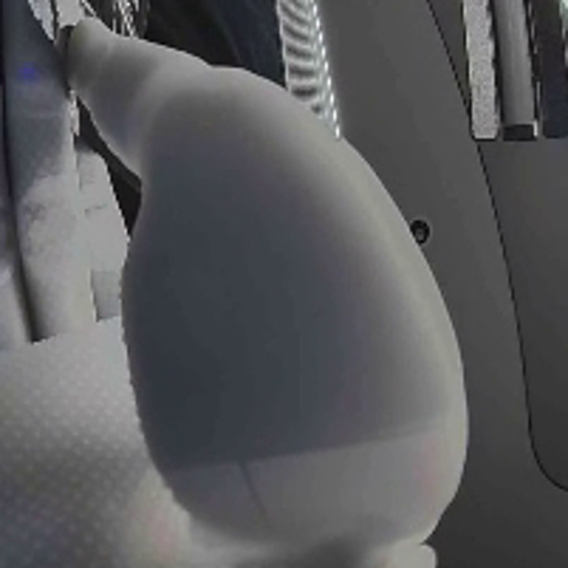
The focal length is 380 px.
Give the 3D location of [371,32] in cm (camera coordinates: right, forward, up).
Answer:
(44.2, 155.9, 86.4)

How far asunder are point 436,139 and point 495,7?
102.0 cm

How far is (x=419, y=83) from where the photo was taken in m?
1.441

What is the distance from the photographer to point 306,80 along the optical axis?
1628 mm

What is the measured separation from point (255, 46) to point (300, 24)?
1.297 feet

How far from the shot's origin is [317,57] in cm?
166.2

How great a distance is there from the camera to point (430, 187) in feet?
4.590

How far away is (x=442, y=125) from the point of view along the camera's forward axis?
1389 mm

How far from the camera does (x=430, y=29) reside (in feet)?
4.683

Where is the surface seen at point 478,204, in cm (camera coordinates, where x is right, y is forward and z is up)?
(70.2, 130.7, 18.1)

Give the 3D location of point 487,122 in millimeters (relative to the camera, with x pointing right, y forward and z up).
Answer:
(277, 464, 147)

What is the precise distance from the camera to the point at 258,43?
148.4 cm

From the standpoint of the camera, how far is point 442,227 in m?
1.371

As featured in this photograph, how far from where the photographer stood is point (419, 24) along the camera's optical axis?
1.453 metres
